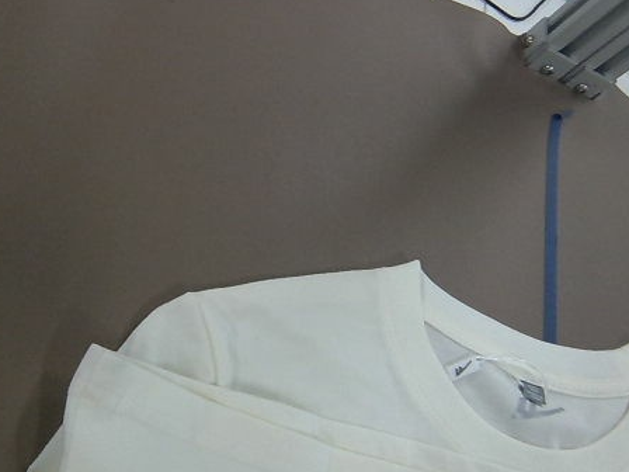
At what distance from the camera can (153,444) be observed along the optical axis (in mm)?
274

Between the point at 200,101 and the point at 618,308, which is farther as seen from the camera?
the point at 618,308

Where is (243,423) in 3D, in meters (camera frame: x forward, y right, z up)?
(0.295, -0.032, -0.084)

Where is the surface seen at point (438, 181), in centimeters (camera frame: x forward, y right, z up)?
(40.6, 7.6, 3.3)

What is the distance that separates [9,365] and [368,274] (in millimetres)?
183

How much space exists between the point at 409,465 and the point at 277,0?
0.28 m

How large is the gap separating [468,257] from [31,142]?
0.25 m

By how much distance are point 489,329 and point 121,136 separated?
0.23 m

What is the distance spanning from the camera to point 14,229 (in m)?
0.28

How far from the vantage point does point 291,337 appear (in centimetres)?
32.2

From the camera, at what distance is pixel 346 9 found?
0.43m

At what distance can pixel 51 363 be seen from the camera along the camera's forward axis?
26.9cm

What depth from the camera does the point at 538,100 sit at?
18.83 inches

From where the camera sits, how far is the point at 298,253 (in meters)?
0.34

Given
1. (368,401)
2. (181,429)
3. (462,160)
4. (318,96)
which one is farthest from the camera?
(462,160)

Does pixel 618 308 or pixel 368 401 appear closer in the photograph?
pixel 368 401

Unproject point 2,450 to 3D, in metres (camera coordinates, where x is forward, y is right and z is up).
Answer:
(0.250, -0.121, -0.083)

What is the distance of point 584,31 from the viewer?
1.481 feet

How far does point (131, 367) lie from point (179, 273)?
51 millimetres

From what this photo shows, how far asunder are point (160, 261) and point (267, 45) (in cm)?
15.6

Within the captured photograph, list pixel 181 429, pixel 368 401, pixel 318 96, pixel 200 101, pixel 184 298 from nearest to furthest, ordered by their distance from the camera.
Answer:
1. pixel 181 429
2. pixel 184 298
3. pixel 368 401
4. pixel 200 101
5. pixel 318 96

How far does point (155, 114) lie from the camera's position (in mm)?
335
